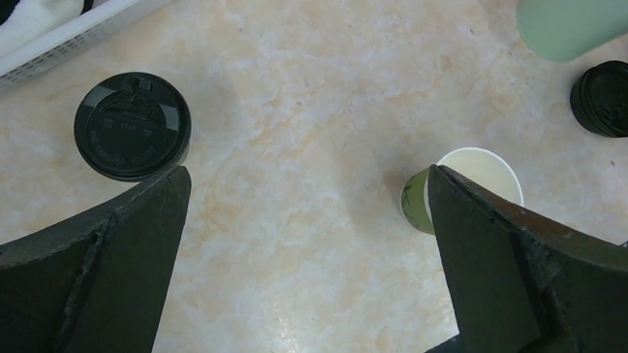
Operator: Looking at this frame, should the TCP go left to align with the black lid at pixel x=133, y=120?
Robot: yes
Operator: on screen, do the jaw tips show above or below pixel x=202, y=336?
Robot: above
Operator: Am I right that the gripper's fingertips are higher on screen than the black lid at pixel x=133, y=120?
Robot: no
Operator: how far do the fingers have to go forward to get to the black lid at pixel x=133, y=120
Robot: ~0.131 m
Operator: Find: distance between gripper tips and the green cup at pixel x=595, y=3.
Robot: ~0.442 m
